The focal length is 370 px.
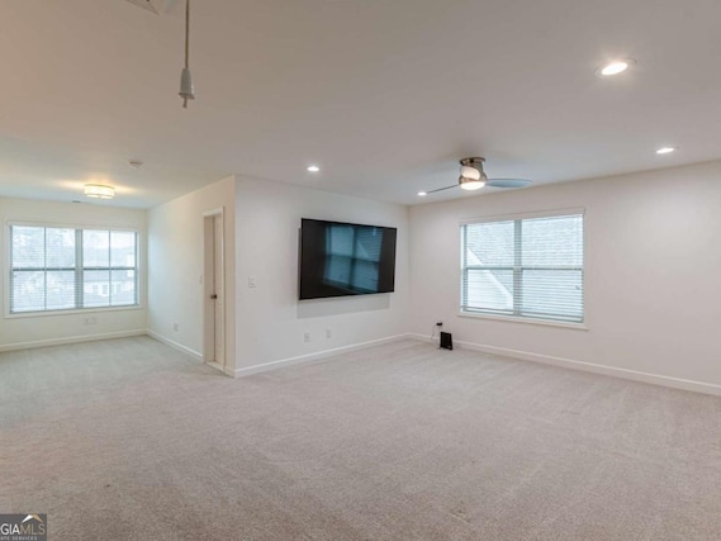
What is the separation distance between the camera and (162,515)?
214 centimetres

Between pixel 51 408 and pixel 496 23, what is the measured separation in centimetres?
486

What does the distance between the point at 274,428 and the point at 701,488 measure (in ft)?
9.93

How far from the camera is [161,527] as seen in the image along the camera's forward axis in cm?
204

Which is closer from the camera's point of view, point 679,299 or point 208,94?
point 208,94

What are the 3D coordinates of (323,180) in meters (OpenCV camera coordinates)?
(-0.48, -1.18, 4.95)

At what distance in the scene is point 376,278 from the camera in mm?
6244

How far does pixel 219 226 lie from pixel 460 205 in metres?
3.75

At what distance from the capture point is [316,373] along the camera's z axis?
4.82m

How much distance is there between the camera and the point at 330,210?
565cm

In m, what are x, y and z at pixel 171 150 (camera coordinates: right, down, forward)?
(-1.82, -1.17, 3.69)

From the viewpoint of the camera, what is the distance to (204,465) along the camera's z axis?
2664 mm

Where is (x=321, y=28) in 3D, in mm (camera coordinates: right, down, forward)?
(-186, -1159, 1802)

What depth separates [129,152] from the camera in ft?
12.4

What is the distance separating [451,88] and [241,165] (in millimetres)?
2701

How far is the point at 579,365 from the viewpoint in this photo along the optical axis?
4857 mm

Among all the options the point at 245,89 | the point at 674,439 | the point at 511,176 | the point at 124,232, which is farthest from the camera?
the point at 124,232

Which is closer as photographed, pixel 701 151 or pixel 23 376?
pixel 701 151

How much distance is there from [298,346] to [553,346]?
139 inches

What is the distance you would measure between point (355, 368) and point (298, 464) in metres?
2.41

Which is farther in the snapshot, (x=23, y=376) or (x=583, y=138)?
(x=23, y=376)

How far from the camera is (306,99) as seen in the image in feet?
8.38

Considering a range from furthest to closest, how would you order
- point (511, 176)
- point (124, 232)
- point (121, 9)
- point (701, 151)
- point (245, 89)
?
point (124, 232)
point (511, 176)
point (701, 151)
point (245, 89)
point (121, 9)
